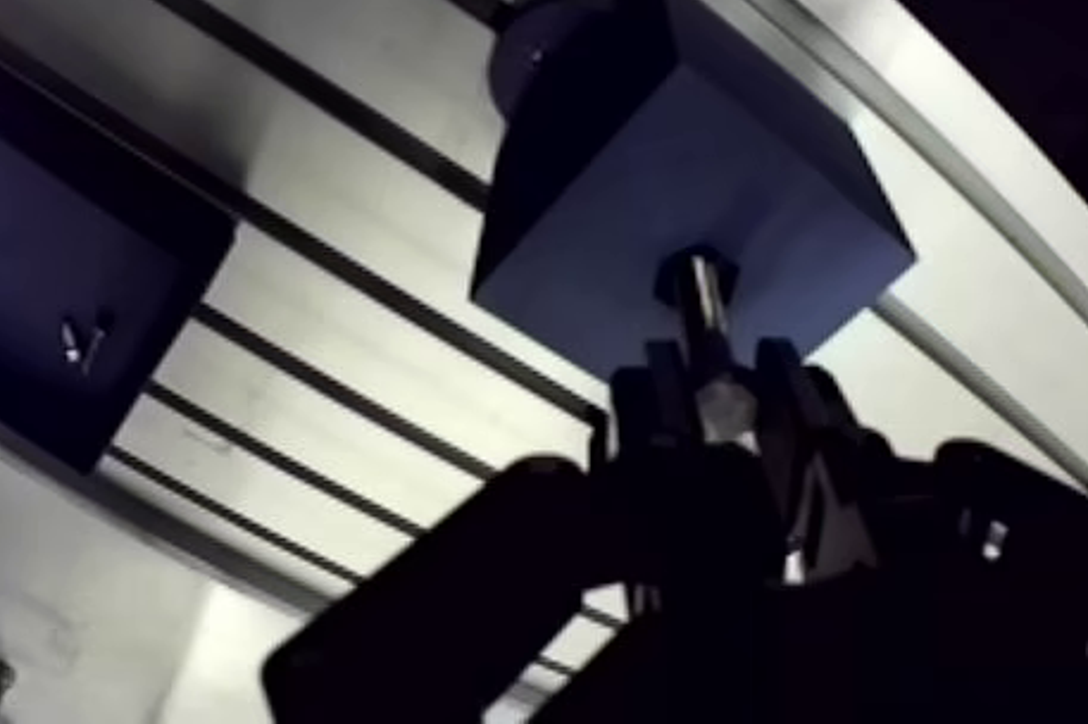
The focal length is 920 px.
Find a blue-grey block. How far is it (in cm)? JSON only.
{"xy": [677, 151], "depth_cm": 18.6}
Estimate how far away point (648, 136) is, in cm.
18.4
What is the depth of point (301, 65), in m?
0.258
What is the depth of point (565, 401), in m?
0.328
